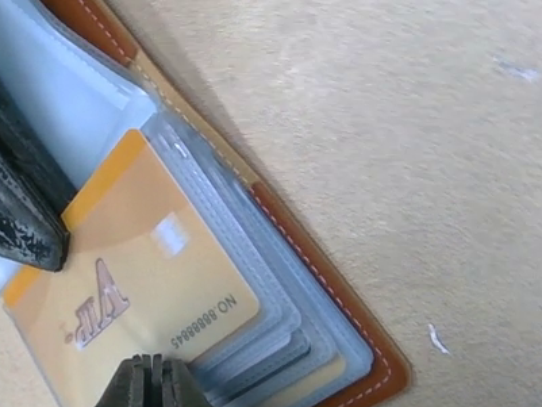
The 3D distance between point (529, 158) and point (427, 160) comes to 0.018 m.
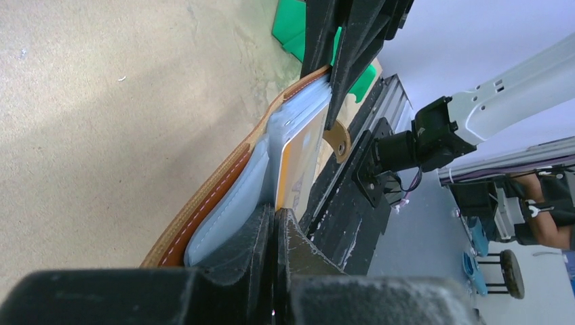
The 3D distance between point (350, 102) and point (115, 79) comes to 0.374 m.
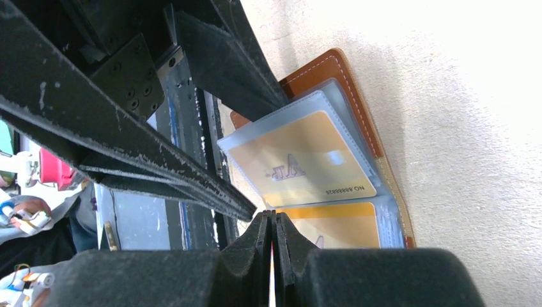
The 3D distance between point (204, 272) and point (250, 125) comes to 0.132 m.
